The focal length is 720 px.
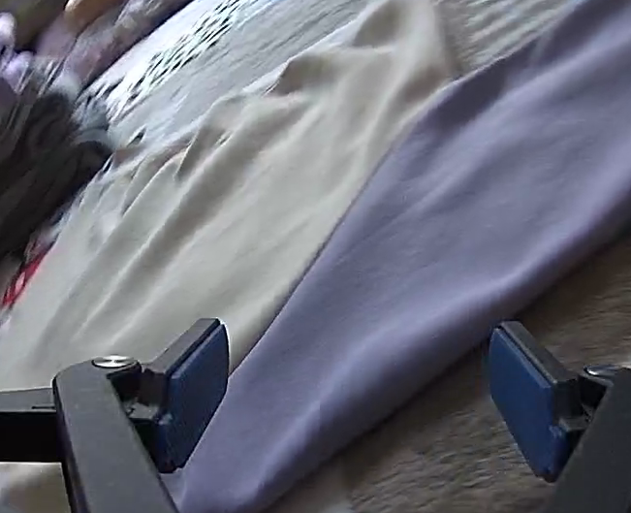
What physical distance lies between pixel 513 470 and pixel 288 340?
10.4 centimetres

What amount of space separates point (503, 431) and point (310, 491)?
0.198 ft

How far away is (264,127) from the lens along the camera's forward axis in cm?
41.4

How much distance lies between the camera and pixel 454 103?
0.28 metres

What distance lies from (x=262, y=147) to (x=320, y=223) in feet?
0.41

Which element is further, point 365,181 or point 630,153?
point 365,181

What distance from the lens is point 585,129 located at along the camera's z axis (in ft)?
0.71

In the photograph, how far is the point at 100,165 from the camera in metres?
0.72

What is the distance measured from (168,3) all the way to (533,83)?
1.28m

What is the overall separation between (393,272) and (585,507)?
0.569ft

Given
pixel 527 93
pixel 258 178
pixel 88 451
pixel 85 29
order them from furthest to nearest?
pixel 85 29
pixel 258 178
pixel 527 93
pixel 88 451

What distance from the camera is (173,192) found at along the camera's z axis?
0.44 meters

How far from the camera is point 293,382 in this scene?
0.23 meters

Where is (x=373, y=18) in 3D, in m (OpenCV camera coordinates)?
(0.035, -0.147, 0.431)

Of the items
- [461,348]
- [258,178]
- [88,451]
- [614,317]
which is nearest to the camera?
[88,451]

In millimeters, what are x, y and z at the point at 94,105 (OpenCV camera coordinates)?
(-247, -163, 766)

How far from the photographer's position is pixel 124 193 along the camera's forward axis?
0.52 m

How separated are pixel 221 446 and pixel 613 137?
0.516 feet

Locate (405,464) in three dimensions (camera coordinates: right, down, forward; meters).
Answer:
(0.023, 0.054, 0.183)

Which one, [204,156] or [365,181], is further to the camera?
[204,156]

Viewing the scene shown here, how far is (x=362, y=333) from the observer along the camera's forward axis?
22.5 cm

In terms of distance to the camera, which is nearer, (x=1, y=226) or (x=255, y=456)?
(x=255, y=456)

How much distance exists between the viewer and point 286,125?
16.14 inches
